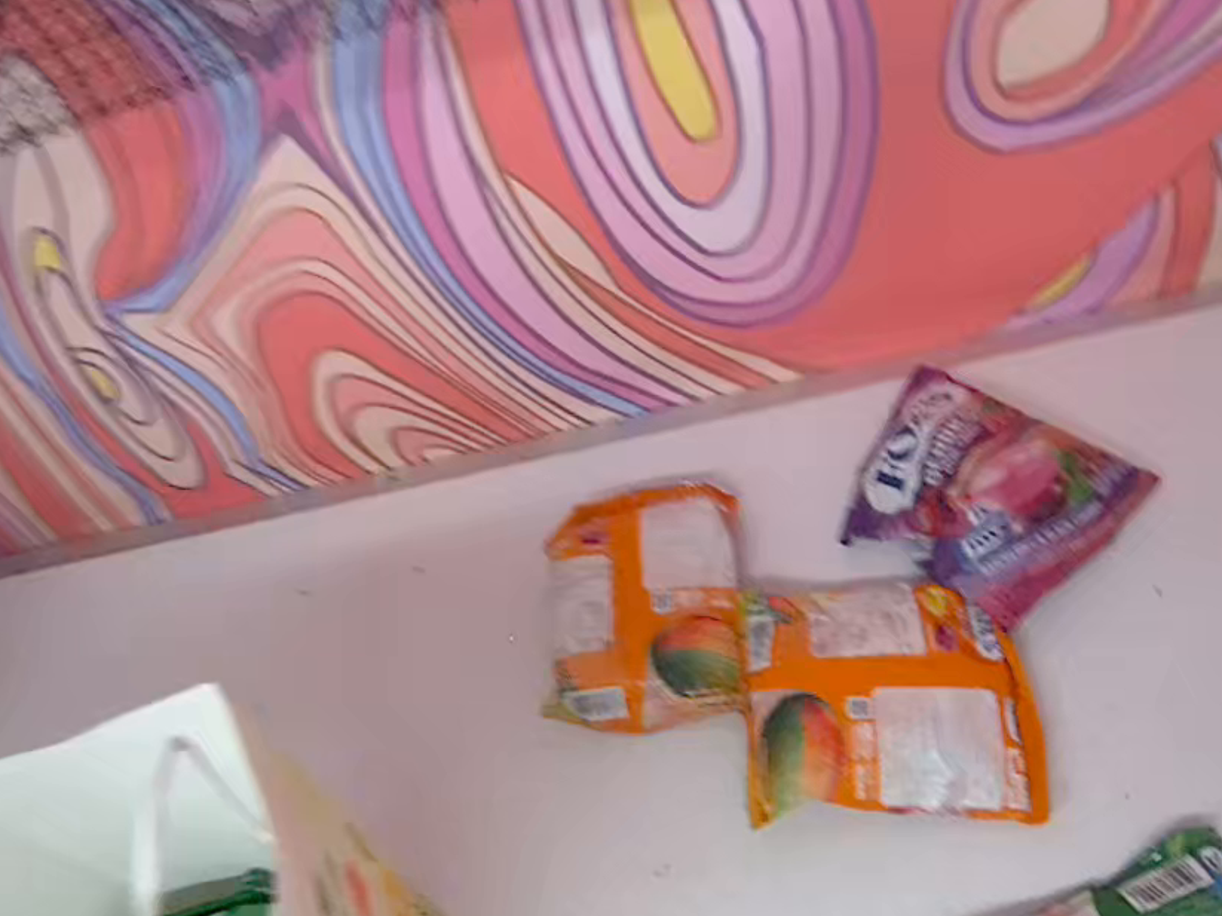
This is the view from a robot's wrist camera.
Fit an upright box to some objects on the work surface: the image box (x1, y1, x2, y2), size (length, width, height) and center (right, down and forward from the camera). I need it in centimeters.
orange candy bag: [745, 580, 1050, 825], [14.0, 11.7, 4.3], [14.7, 12.4, 52.1] cm
purple candy bag: [840, 367, 1158, 627], [13.5, 11.1, 4.5], [21.2, 2.9, 57.5] cm
orange candy bag: [545, 482, 742, 733], [13.8, 10.8, 5.0], [2.4, 9.2, 59.9] cm

